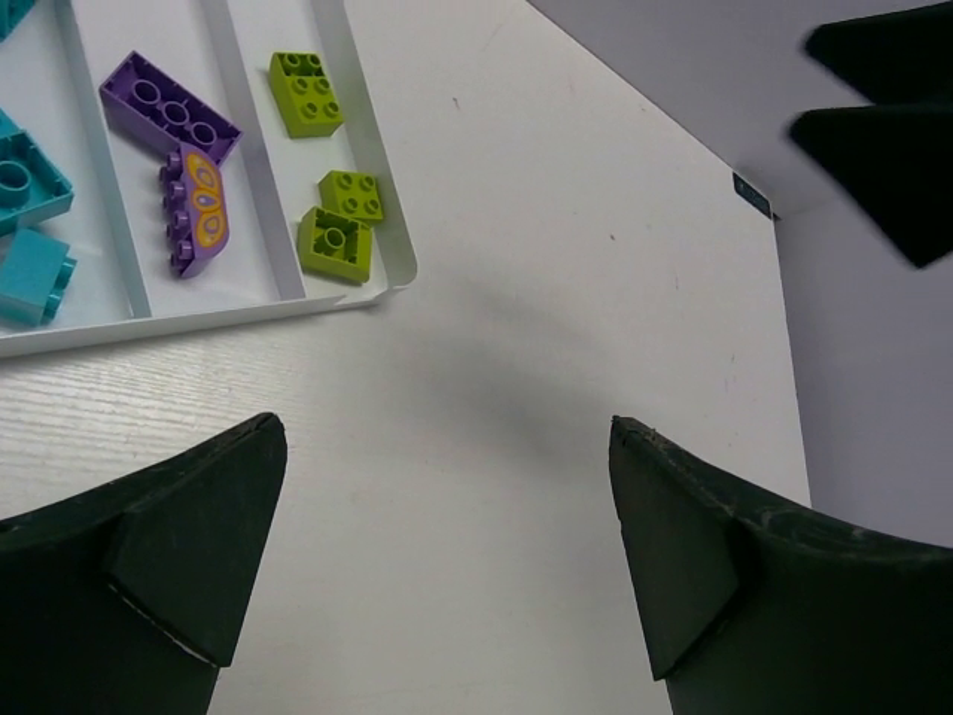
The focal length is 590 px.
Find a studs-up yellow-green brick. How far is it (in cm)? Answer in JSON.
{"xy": [308, 107], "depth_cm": 36.7}
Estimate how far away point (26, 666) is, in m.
0.066
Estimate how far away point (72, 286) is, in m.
0.278
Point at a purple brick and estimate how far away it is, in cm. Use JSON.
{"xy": [146, 105], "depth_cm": 29.8}
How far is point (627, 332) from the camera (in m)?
0.567
